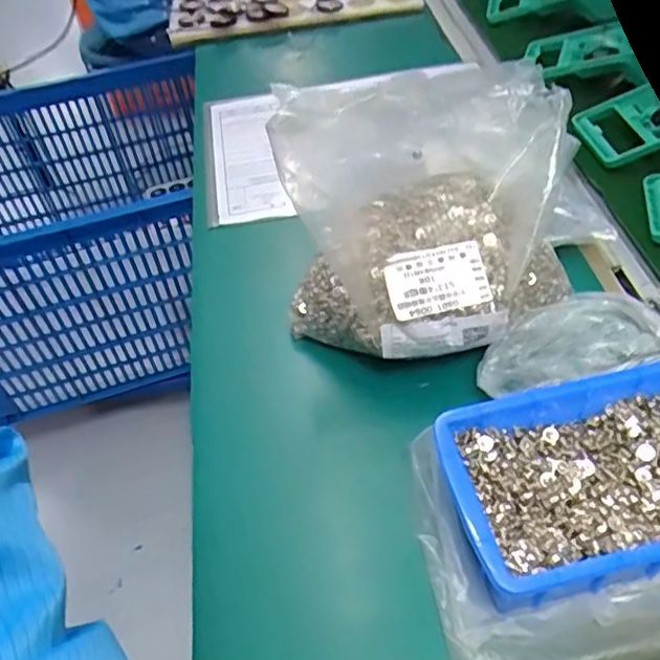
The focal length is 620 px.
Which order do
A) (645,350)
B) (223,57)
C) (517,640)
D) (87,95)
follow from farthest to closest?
(87,95)
(223,57)
(645,350)
(517,640)

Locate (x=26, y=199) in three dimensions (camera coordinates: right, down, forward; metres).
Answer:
(-0.630, -0.271, 1.289)

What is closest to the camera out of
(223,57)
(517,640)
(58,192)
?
(517,640)

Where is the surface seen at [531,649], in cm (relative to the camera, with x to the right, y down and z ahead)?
(9.5, 15.1, 29.3)

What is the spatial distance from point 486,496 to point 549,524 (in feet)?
0.11

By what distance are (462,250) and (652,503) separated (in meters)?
0.17

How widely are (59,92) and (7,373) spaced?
48.3 cm

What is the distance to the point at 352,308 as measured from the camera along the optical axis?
0.40 m

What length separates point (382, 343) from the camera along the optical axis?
377mm

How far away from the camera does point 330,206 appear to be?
0.40m

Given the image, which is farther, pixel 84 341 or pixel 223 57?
pixel 84 341

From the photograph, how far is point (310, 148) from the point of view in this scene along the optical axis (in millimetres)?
363

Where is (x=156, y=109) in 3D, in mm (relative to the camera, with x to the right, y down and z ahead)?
(-403, -513, 1442)

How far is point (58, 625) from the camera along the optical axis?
10.50 inches

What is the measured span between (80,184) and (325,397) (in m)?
1.06

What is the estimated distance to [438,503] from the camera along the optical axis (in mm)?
332

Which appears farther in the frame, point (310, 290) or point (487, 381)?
point (310, 290)

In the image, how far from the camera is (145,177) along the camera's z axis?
4.693ft

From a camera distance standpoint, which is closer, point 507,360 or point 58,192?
point 507,360

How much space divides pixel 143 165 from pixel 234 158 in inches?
33.10

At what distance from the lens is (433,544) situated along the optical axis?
33.2cm

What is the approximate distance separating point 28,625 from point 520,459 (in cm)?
24.5

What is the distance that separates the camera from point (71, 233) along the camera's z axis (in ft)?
2.82
